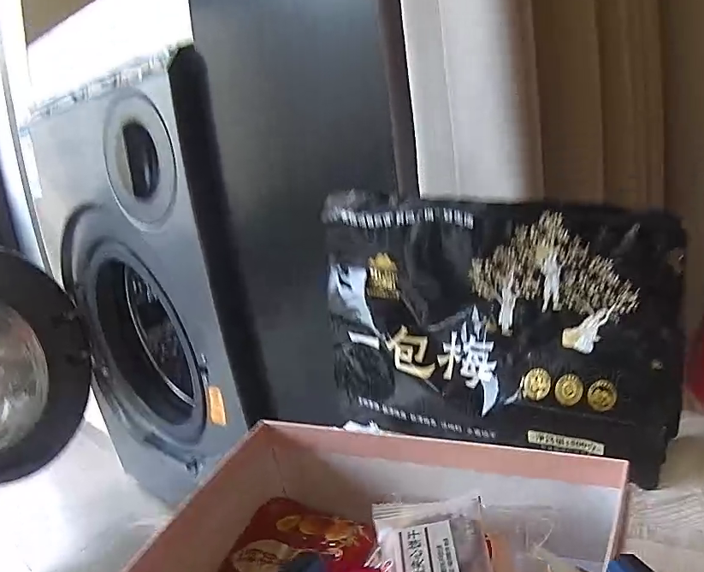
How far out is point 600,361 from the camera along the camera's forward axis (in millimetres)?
335

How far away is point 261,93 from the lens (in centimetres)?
63.9

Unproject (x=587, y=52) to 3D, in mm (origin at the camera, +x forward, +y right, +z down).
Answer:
(479, 182, -200)

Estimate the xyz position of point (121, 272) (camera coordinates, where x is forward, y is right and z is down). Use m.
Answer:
(1.132, -0.427, -0.039)

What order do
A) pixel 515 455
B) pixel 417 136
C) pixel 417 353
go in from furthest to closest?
pixel 417 136 > pixel 417 353 > pixel 515 455

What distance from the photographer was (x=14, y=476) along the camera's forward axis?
1.166m

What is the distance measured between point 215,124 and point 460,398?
49.7cm

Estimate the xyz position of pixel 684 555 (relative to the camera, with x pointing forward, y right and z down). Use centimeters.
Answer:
(27.2, 16.8, 13.4)

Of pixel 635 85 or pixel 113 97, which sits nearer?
pixel 635 85

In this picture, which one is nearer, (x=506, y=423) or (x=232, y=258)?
(x=506, y=423)

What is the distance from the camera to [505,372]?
1.216ft

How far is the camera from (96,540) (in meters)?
1.246

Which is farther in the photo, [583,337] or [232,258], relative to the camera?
[232,258]

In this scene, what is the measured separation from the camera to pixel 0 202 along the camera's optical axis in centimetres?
155.2

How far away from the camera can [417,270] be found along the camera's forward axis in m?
0.400

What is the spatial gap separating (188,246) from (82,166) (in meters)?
0.299

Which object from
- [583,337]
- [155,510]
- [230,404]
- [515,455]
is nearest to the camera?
[515,455]

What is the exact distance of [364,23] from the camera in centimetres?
48.6

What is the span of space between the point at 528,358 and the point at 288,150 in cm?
36.9

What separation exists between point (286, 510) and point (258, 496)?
0.055ft

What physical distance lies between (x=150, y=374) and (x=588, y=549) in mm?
1066

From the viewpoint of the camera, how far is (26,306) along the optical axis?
44.40 inches

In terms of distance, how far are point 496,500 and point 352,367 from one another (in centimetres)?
18.0
